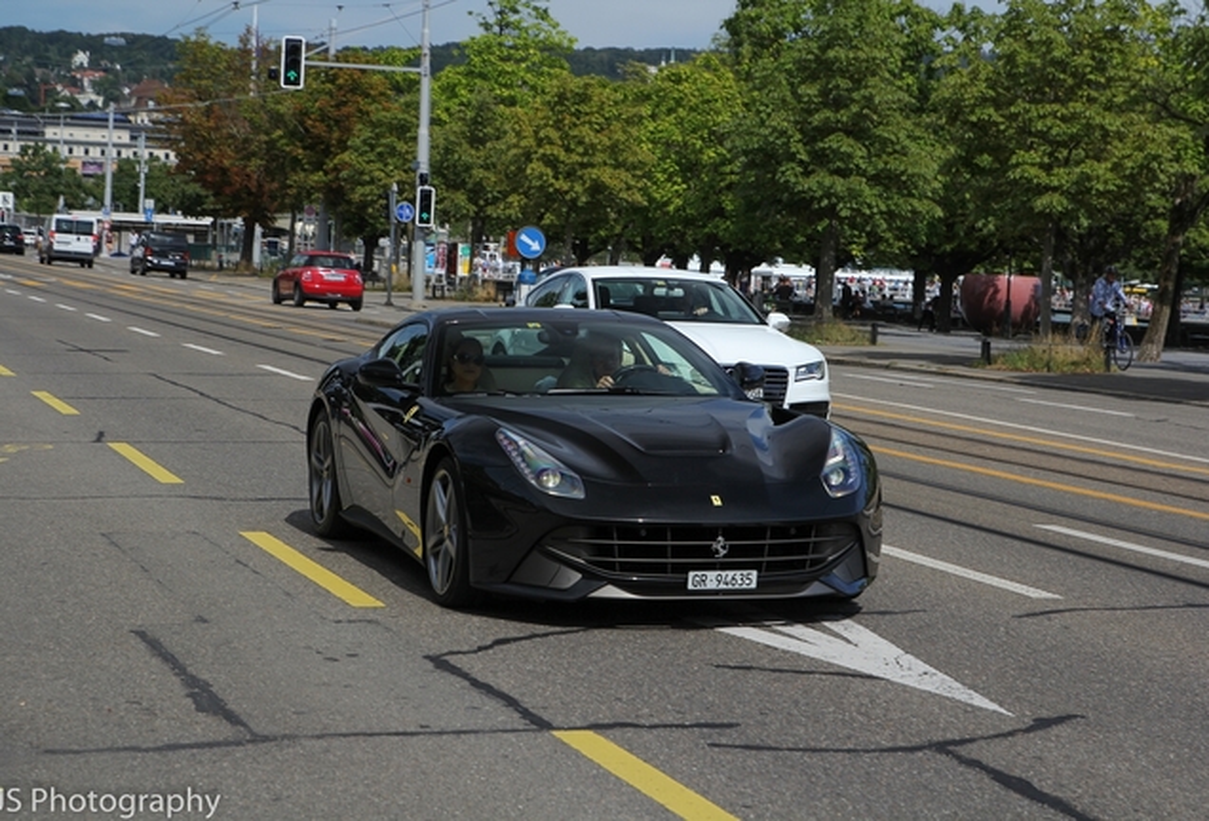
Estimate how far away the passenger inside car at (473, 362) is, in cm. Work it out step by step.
Edges: (469, 336), (469, 393)
Real size ~ 25.5 cm
Apparent size = 393 - 336 = 57 px
Focal length ~ 1890 px
Depth = focal length * real size / apparent size = 1890 * 25.5 / 57 = 845.5 cm
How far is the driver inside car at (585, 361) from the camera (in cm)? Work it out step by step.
Edges: (558, 387), (620, 341)
Real size ~ 35.4 cm
Apparent size = sqrt((620 - 558)**2 + (387 - 341)**2) = 77 px
Depth = focal length * real size / apparent size = 1890 * 35.4 / 77 = 868.9 cm
